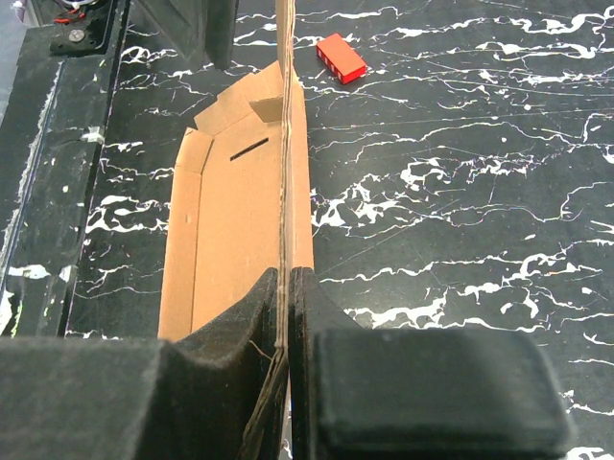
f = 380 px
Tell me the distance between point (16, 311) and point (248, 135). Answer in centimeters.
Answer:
about 26.6 centimetres
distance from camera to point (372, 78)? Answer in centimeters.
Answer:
about 40.7 centimetres
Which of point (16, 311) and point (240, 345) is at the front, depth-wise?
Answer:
point (240, 345)
